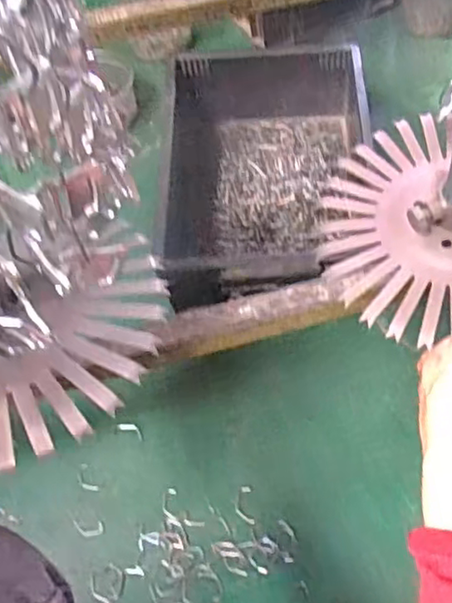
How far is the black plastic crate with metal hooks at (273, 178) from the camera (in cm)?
79.1
